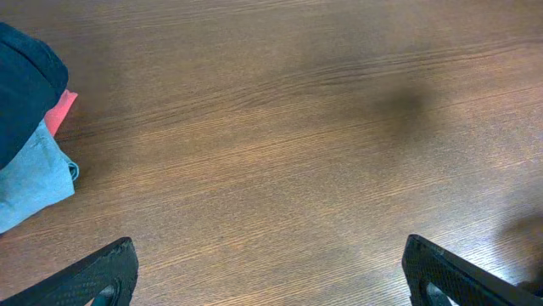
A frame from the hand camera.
[request] After a 30 cm push forward along its pointing axis, is the end effector still shy of the fabric at (38, 175)? True or false?
[reply] false
[request] L/R offset to the fabric at (38, 175) from the tips in cm? Round it. Use a full sentence.
[reply] Seen from the wrist camera, the fabric at (38, 175) is offset from the fingertips by 23 cm to the left.
